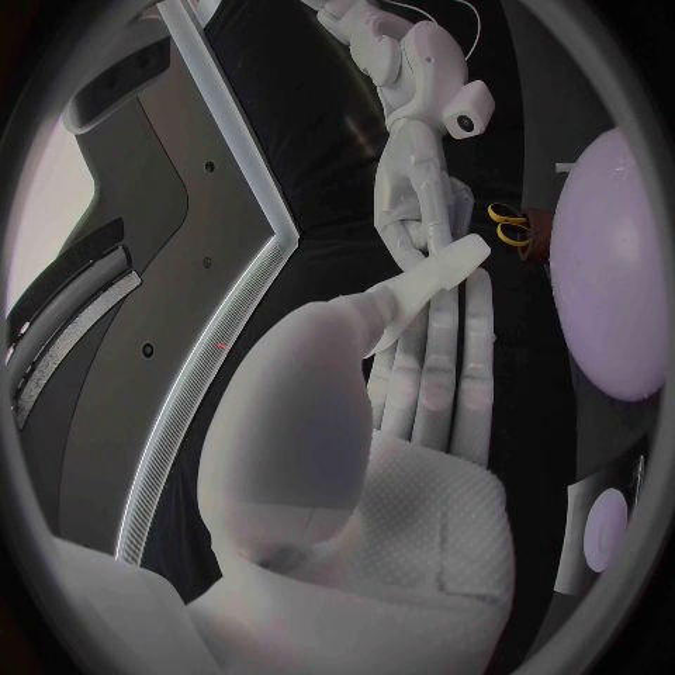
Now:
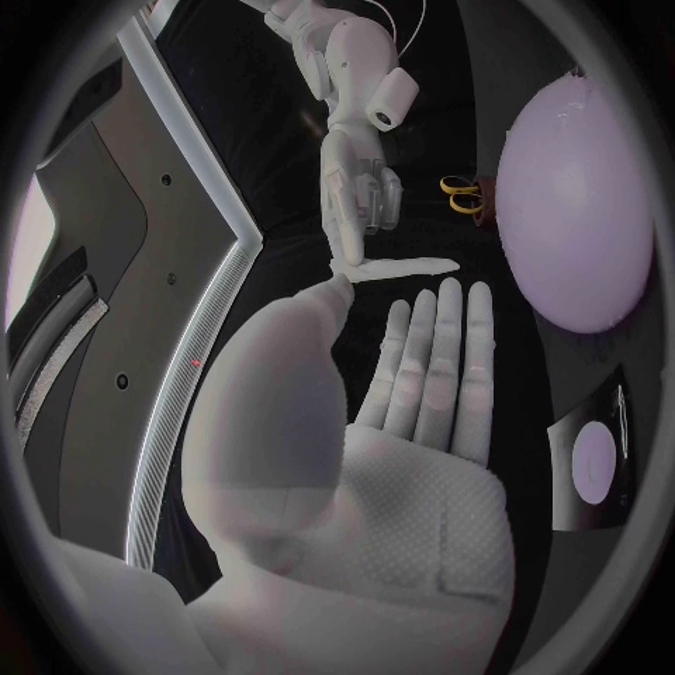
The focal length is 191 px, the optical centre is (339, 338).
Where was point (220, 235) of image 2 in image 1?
[258, 228]
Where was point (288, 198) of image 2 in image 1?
[328, 202]
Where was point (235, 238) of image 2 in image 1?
[272, 233]
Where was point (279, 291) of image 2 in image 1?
[310, 292]
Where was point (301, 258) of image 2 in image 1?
[336, 262]
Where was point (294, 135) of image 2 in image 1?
[339, 140]
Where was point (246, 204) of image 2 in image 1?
[286, 201]
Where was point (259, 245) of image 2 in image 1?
[295, 243]
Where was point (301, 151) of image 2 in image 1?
[345, 156]
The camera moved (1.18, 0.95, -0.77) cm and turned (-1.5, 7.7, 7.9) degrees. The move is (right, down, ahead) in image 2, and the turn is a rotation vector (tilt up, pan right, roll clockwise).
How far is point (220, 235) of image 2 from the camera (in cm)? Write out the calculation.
In image 1: (258, 228)
Lens distortion: too large to triangulate
Depth ≈ 115.3 cm
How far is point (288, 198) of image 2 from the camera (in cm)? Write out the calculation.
In image 1: (328, 202)
Lens distortion: too large to triangulate
Depth ≈ 111.9 cm
